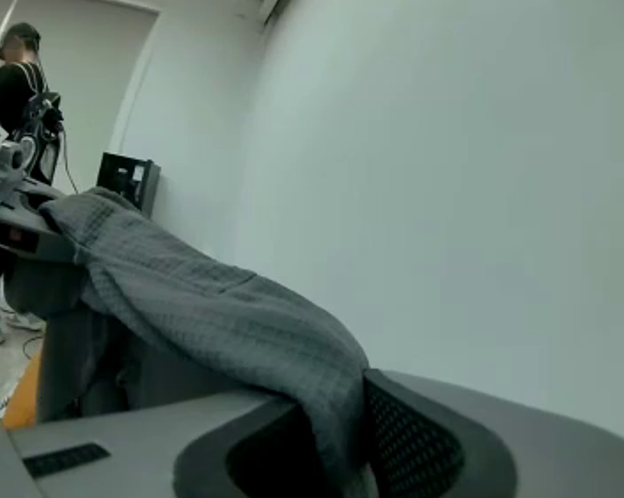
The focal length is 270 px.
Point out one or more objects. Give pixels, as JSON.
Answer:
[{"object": "cloth", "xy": [202, 300]}]

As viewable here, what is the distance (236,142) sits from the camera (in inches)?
88.90

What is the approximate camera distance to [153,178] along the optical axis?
1.964 m

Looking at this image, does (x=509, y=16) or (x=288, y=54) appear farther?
(x=288, y=54)

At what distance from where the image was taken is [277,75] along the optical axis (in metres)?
1.403

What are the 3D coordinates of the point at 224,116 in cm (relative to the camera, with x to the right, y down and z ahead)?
(-80.1, -116.0, 221.2)

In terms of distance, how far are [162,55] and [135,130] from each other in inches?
27.85

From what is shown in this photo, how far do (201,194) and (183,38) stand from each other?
145.5 cm

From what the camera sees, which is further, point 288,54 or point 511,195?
point 288,54

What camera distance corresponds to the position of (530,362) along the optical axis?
0.201 metres

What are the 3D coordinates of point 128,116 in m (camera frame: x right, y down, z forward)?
(-1.591, -1.096, 1.964)

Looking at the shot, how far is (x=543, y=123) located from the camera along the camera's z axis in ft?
0.659

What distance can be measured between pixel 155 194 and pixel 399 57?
2263 millimetres

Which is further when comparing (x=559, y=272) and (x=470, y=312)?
(x=470, y=312)

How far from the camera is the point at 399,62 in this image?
1.446 ft

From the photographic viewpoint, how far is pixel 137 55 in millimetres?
1923

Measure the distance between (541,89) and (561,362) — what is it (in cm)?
29.0

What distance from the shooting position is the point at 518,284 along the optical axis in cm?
22.3
